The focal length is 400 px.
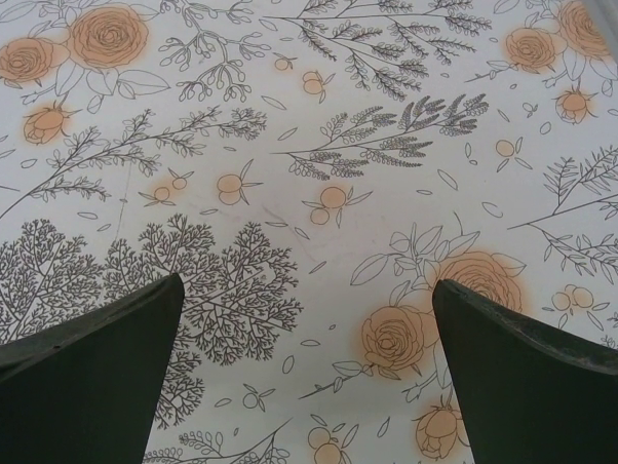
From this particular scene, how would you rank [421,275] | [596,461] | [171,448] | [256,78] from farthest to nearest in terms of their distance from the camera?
1. [256,78]
2. [421,275]
3. [171,448]
4. [596,461]

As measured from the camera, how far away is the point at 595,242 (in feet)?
0.606

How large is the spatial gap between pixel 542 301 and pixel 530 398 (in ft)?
0.355

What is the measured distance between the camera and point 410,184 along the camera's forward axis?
0.618 feet

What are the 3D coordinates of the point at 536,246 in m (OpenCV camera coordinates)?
(0.104, 0.007, 0.183)

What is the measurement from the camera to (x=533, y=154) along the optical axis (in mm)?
197

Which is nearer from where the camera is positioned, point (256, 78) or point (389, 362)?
point (389, 362)

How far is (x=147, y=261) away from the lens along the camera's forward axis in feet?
0.564

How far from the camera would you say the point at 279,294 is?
0.170 m

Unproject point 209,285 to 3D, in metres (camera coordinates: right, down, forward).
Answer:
(-0.042, 0.023, 0.170)

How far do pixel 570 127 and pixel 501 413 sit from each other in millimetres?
168

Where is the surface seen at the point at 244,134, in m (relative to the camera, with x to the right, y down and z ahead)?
(-0.030, -0.046, 0.192)

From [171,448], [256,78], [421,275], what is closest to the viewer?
[171,448]

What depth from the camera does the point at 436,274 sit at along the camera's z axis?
176 mm

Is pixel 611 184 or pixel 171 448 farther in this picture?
pixel 611 184

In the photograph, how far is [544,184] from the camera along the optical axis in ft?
0.631

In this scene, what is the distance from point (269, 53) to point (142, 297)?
143 millimetres

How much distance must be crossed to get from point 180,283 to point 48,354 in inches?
2.73

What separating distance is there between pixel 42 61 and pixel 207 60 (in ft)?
0.264

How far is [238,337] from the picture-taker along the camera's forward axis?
0.164 m

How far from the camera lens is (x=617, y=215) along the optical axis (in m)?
0.190

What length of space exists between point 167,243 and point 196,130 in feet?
0.184

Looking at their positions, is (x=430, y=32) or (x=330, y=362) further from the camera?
(x=430, y=32)
